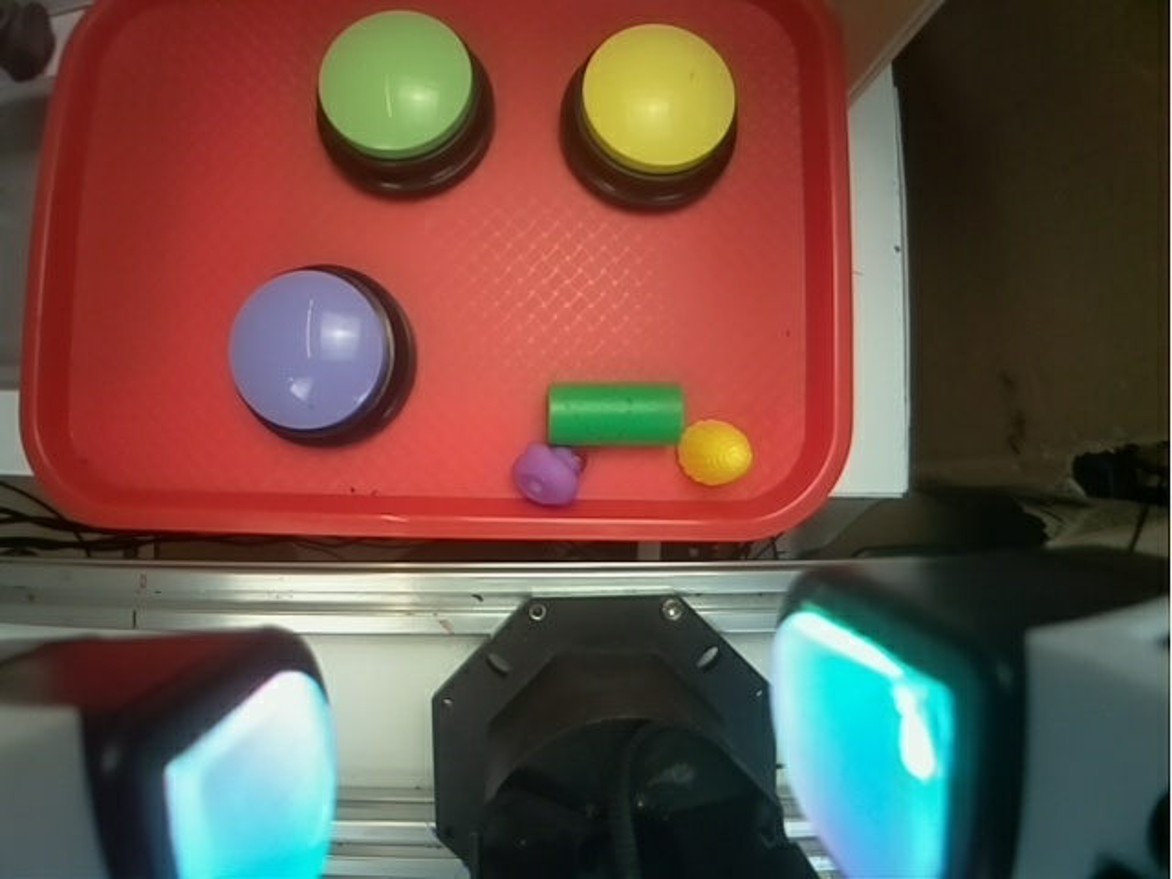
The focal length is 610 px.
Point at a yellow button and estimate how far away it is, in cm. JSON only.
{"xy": [654, 105], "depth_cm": 26.6}
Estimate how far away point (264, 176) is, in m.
0.299
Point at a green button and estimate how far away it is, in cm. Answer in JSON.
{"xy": [401, 92], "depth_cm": 26.6}
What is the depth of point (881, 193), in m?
0.311
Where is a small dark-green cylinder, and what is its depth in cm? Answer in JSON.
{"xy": [616, 412], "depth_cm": 27.1}
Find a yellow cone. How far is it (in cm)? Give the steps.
Location: (713, 451)
Opposite edges: (715, 420), (715, 486)
Size in pixels = 486 − 420 = 66 px
Real size ≈ 3.1 cm
Depth = focal length × real size ÷ size in pixels = 610 × 3.1 ÷ 66 = 28.7 cm
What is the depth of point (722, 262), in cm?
30.4
